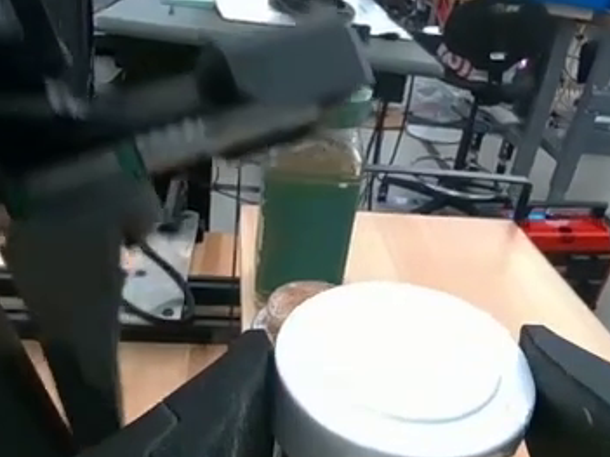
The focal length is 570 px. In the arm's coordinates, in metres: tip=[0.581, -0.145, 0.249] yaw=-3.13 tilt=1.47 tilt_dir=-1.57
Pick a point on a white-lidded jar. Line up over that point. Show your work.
White-lidded jar: pixel (400, 400)
Spot straight below the gripper: (402, 354)
Gap right in the picture ≈ -0.004 m
Gap up in the picture ≈ -0.023 m
Picture right, in the arm's axes = (cos(yaw), sin(yaw)) = (cos(-3.13), sin(-3.13)) = (-1.000, -0.012)
Picture up, in the arm's axes = (-sin(yaw), cos(yaw)) = (0.012, -1.000)
Move = gap right * picture right + gap up * picture up = -0.004 * (-1.000, -0.012) + (-0.023) * (0.012, -1.000) = (0.004, 0.023) m
Target = tip + move = (0.581, -0.145) + (0.004, 0.023) = (0.585, -0.122) m
Distance to move = sqrt(0.004^2 + 0.023^2) = 0.023 m
Lined up already (within 0.02 m)? 0.023 >= 0.02, so no
